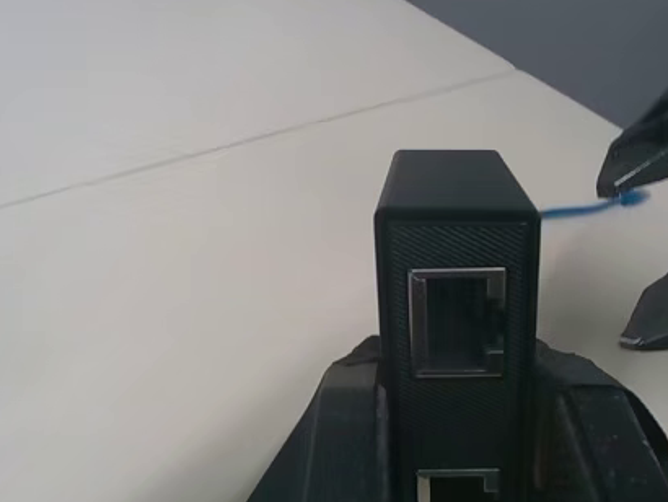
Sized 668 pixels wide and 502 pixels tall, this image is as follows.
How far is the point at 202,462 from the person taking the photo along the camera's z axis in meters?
0.198

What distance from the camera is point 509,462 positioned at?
0.256 ft

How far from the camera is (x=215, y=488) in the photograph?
19.2 cm

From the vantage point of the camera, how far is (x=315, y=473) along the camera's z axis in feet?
0.207

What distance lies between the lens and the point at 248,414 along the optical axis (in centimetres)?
21.7

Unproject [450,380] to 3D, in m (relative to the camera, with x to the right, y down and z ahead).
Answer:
(0.014, 0.016, 0.077)

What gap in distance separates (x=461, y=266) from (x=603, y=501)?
0.031 meters

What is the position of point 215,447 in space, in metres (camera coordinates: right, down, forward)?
(-0.037, 0.063, 0.204)

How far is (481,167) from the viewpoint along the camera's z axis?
0.334 ft

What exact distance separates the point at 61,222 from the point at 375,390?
222 millimetres

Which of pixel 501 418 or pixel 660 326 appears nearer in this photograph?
pixel 501 418

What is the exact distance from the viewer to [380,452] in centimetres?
6.6

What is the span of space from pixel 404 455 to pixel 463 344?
1.6 centimetres

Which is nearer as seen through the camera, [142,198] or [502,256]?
[502,256]

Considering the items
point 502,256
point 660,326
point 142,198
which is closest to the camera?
point 502,256

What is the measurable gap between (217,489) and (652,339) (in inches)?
5.18

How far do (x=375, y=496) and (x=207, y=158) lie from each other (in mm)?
292

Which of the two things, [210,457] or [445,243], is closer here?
[445,243]

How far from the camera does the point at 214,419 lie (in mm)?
212

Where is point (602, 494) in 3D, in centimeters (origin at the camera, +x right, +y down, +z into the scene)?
(2.6, 2.3, 5.7)

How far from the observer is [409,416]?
7.9 centimetres

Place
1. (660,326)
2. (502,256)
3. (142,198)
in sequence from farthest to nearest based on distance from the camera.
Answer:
(142,198), (660,326), (502,256)
